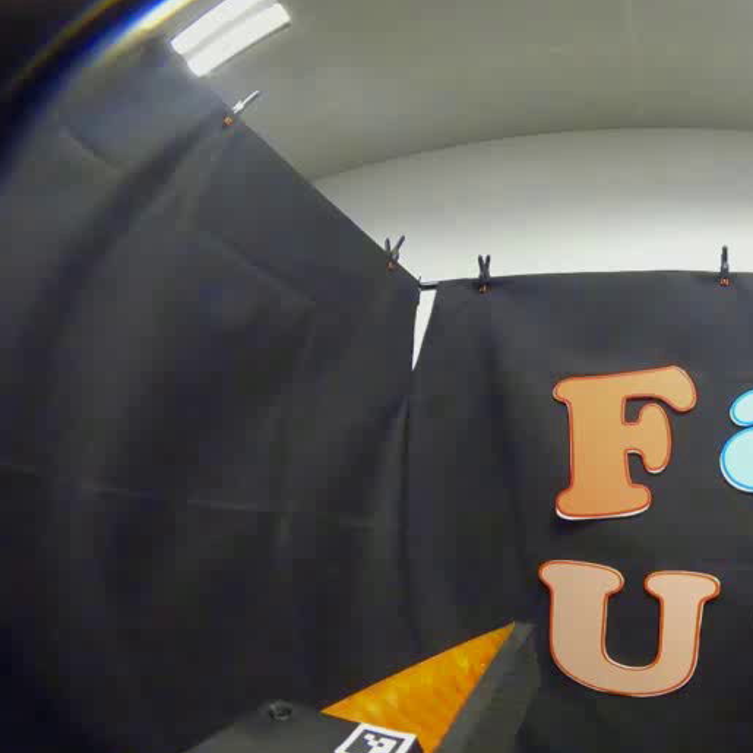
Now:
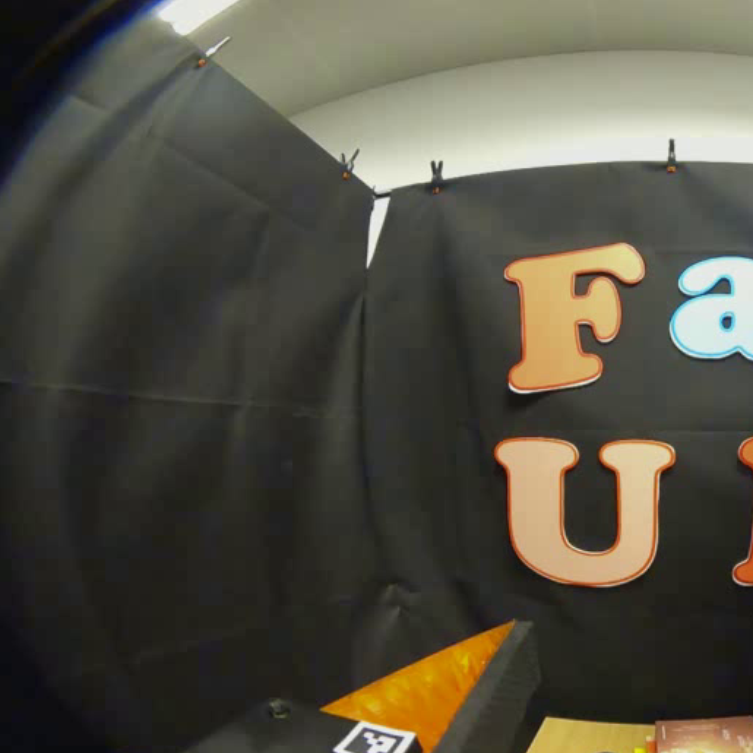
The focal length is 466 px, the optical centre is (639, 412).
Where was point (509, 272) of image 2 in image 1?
[558, 392]
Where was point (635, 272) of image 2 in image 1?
[686, 399]
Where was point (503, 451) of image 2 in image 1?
[548, 571]
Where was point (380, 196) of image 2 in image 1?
[426, 288]
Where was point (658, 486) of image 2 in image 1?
[701, 613]
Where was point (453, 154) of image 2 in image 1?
[500, 246]
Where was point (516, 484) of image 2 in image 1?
[559, 603]
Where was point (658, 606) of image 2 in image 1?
[693, 716]
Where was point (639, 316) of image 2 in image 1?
[689, 447]
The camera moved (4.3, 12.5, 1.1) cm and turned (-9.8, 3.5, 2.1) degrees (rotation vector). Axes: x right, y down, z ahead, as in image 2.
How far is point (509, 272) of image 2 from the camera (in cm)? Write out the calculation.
Same point in image 1: (558, 392)
Lens distortion: too large to triangulate
Depth by eye ≈ 91.2 cm
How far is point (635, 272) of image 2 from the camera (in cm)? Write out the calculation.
Same point in image 1: (686, 399)
Lens distortion: too large to triangulate
Depth by eye ≈ 88.7 cm
